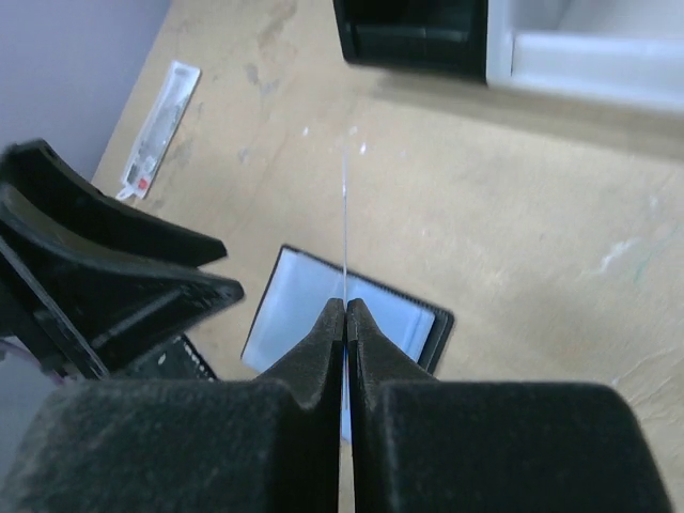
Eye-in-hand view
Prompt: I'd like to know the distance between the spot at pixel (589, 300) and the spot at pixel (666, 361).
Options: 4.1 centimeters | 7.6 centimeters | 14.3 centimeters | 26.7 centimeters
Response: 4.1 centimeters

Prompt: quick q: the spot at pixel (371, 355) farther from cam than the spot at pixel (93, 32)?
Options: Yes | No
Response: No

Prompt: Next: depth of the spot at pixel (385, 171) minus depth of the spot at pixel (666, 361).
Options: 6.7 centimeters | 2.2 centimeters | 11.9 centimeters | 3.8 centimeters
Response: 11.9 centimeters

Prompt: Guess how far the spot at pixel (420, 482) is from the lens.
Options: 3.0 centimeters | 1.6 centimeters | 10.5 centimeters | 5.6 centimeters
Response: 3.0 centimeters

